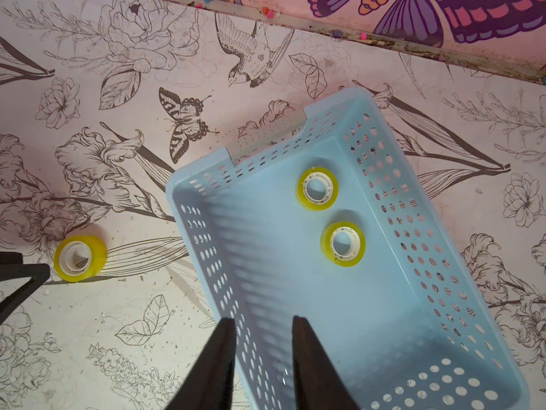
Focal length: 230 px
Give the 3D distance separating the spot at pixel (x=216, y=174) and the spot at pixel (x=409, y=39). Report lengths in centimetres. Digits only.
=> 34.3
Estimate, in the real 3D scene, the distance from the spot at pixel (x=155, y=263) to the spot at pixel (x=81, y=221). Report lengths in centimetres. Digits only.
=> 10.4
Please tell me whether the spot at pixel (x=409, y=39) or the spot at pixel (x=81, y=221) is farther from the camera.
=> spot at pixel (x=409, y=39)
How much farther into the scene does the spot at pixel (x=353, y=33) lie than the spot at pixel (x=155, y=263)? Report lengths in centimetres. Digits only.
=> 6.9
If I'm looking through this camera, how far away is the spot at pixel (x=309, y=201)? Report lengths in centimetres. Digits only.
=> 27.3
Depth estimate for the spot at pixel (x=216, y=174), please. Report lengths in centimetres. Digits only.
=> 23.1
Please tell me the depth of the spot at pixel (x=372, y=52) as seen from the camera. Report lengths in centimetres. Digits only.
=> 32.0
